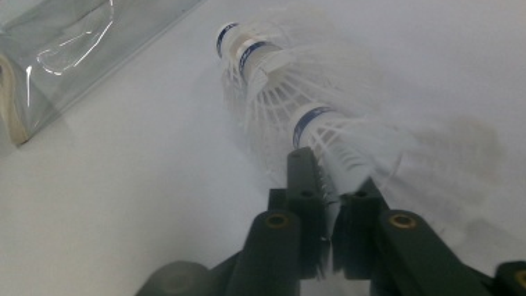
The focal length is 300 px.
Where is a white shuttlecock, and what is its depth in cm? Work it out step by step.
Pixel: (429, 167)
Endpoints: (298, 110), (485, 192)
Span in pixels = √((485 − 298)² + (192 − 110)²) = 204 px
Physical span ≈ 8.3 cm
Distance = focal length × physical span ÷ span in pixels = 300 × 8.3 ÷ 204 = 12.2 cm
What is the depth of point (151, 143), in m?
0.182
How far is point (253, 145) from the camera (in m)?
0.156
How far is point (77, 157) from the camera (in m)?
0.195
